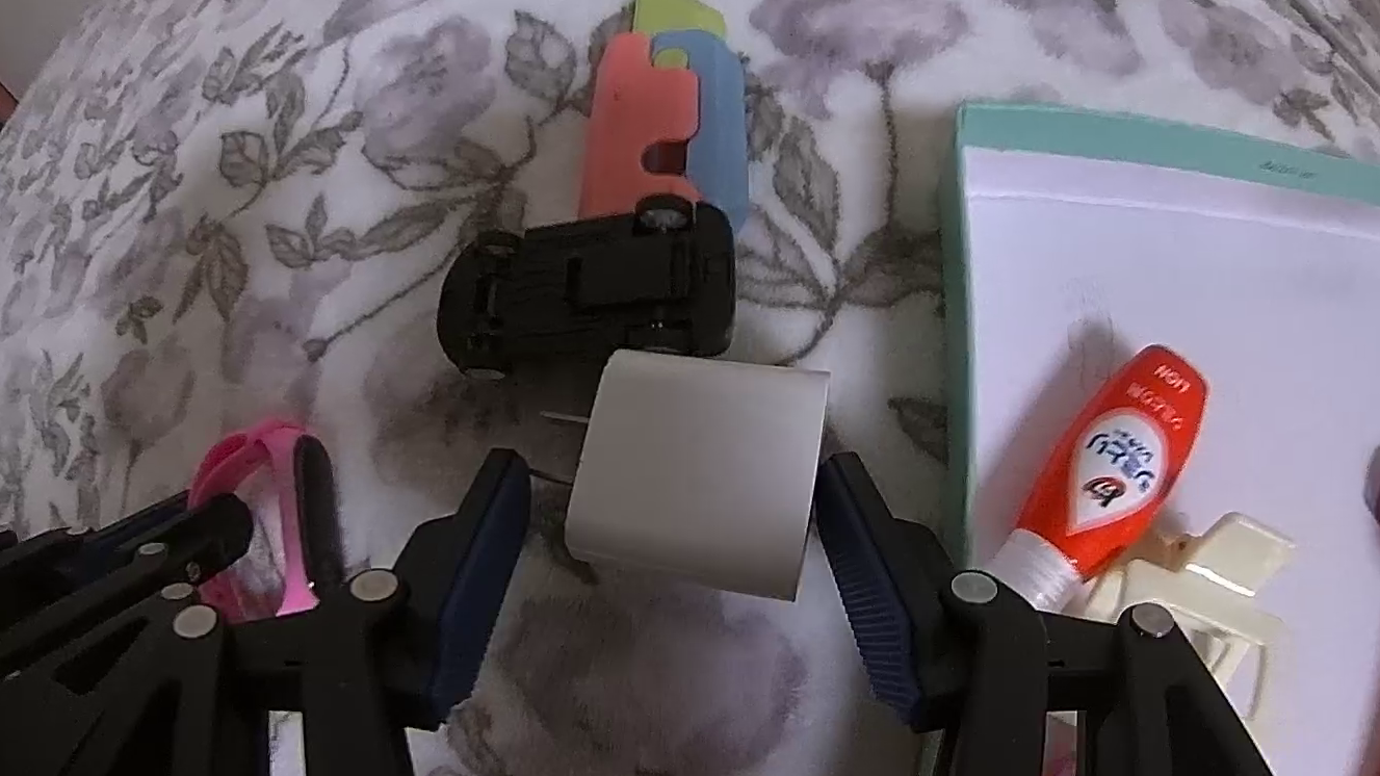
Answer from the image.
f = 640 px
Can you tell me if the teal-rimmed open box at x=1123, y=145 is right or left of the black toy car in this shot?
Answer: right
Tell me whether the black toy car is left or right of the orange tube in the image.
Answer: left
When the white charger plug is moved to the teal-rimmed open box at x=1123, y=145, does it go right or left in the photo?
Answer: right
Does the white charger plug measure over 1.6 centimeters across? Answer yes or no.
Answer: yes
